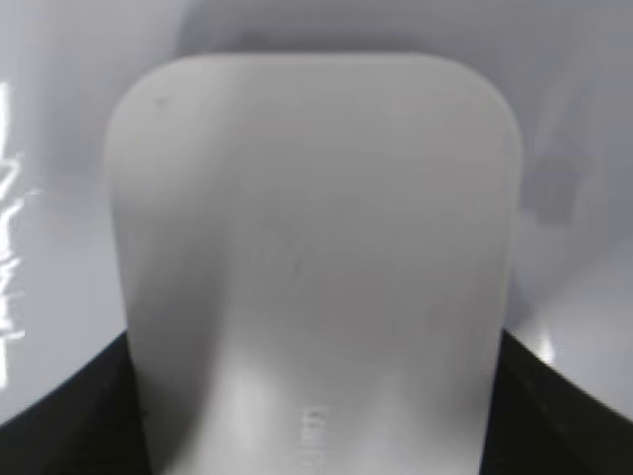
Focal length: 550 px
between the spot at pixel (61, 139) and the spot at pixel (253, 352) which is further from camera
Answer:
spot at pixel (61, 139)
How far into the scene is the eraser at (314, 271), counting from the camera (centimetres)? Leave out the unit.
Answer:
9
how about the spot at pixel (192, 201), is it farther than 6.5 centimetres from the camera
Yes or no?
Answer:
yes
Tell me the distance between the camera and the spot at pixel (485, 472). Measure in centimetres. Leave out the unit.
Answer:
10
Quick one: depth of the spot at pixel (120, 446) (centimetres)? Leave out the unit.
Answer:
9
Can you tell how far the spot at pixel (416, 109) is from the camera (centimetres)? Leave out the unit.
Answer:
8
